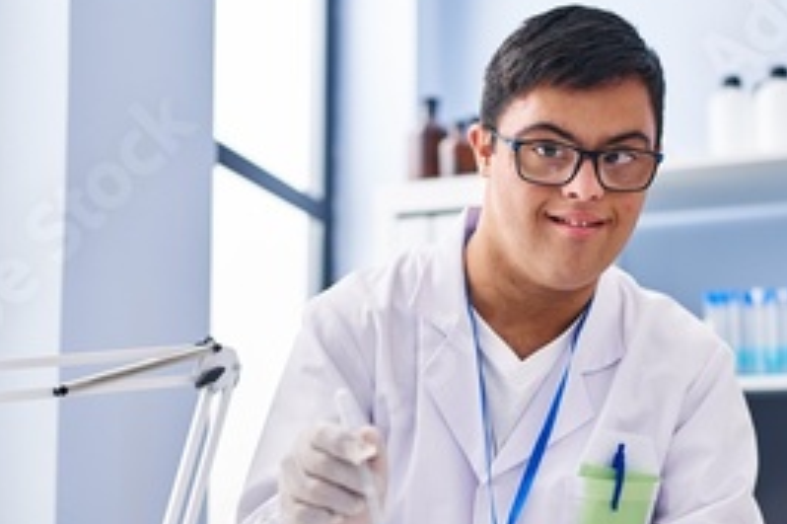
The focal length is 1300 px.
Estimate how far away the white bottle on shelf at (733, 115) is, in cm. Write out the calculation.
Opposite edges: (729, 74), (730, 155)
Physical span ~ 19.7 cm
Apparent span = sqrt((730 - 729)**2 + (155 - 74)**2) = 81 px
Depth = focal length * physical span / apparent span = 1300 * 19.7 / 81 = 316.2 cm
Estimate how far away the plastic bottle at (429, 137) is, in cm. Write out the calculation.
Opposite edges: (436, 96), (423, 179)
Physical span ~ 21.6 cm
Apparent span = sqrt((436 - 423)**2 + (179 - 96)**2) = 84 px
Depth = focal length * physical span / apparent span = 1300 * 21.6 / 84 = 334.3 cm
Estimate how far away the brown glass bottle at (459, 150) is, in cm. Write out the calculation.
Opposite edges: (457, 120), (457, 176)
Physical span ~ 14.1 cm
Apparent span = 176 - 120 = 56 px
Depth = focal length * physical span / apparent span = 1300 * 14.1 / 56 = 327.3 cm
